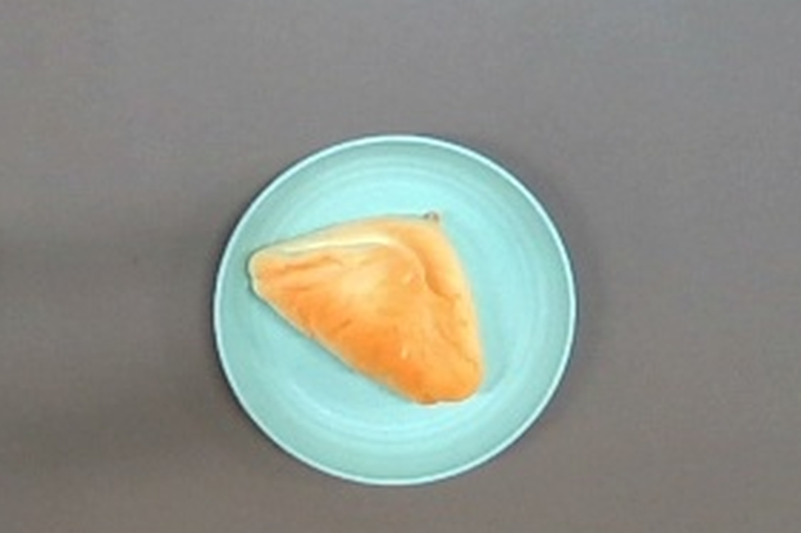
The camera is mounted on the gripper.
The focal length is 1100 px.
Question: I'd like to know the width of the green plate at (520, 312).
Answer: I'd say 20.0 cm.

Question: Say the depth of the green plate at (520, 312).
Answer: Somewhere near 61.8 cm.

